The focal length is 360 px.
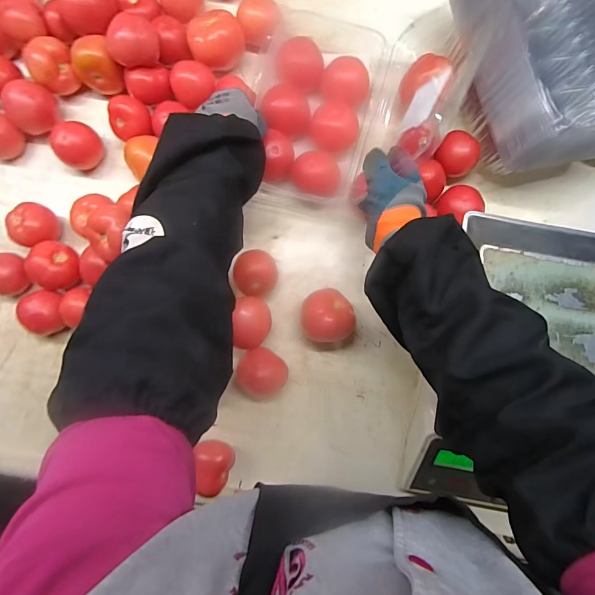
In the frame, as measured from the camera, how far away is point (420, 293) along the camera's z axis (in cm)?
32.5

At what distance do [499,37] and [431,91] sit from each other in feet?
0.29

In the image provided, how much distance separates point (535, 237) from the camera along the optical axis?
1.404 ft

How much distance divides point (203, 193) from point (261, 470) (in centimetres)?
38.1

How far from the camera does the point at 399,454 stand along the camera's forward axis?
20.37 inches

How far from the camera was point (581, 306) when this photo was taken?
1.392ft

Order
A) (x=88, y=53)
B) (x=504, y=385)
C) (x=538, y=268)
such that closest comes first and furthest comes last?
1. (x=504, y=385)
2. (x=538, y=268)
3. (x=88, y=53)

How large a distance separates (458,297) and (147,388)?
0.851ft

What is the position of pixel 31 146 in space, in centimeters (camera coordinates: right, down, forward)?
(-40.9, -23.2, 56.7)

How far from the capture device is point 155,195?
33.9cm

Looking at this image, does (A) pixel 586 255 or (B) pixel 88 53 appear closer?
(A) pixel 586 255

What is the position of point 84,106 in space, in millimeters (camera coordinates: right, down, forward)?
(-334, -299, 578)

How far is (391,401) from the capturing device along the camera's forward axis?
52.7 centimetres

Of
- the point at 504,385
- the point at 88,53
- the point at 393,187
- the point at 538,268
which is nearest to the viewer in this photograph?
the point at 504,385

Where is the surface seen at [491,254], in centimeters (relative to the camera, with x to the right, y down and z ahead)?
(23.2, -5.1, 43.1)

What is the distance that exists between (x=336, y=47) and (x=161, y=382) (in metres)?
0.58

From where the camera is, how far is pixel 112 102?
20.37 inches

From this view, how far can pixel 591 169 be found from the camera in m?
0.56

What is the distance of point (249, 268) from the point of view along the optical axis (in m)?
0.48

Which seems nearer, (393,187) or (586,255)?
(393,187)

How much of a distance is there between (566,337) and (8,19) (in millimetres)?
842

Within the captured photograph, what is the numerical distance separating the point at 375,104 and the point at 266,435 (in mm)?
498
